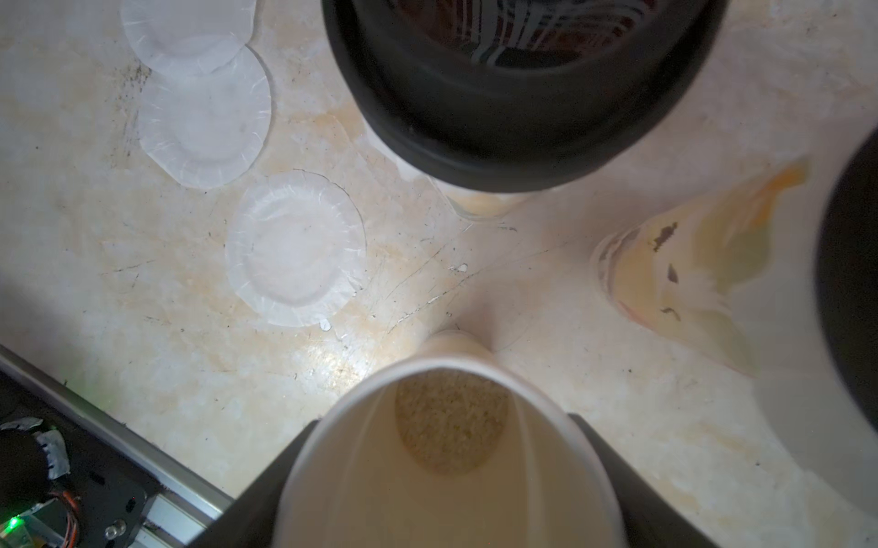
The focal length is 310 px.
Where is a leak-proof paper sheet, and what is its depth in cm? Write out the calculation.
Pixel: (296, 250)
Edge pixels: (225, 242), (366, 255)
Apparent size = √((366 − 225)² + (255 − 242)²) = 142 px
Real size ≈ 11.9 cm
Distance from the camera = focal length × real size / apparent size = 310 × 11.9 / 142 = 26.0 cm
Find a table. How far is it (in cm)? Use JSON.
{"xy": [141, 332], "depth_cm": 25.7}
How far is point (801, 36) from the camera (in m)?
0.225
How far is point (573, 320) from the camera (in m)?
0.235
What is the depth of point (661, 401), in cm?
23.0
